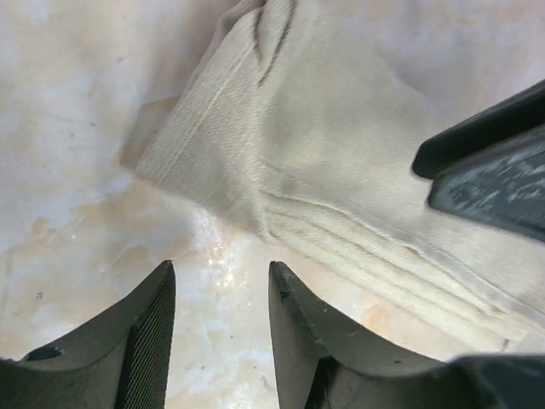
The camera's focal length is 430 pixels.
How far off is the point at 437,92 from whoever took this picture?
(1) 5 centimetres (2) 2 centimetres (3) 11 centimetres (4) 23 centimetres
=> 4
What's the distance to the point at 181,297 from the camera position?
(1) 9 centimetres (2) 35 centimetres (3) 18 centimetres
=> 3
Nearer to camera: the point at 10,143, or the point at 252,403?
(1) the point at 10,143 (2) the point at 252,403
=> 1
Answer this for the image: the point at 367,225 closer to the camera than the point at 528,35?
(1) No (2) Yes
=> 2
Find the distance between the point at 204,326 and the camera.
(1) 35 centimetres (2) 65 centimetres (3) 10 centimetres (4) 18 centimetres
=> 4
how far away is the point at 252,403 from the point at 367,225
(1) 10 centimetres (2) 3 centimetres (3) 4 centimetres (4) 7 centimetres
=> 1
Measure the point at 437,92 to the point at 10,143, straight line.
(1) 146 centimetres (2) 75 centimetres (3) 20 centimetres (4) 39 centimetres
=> 3
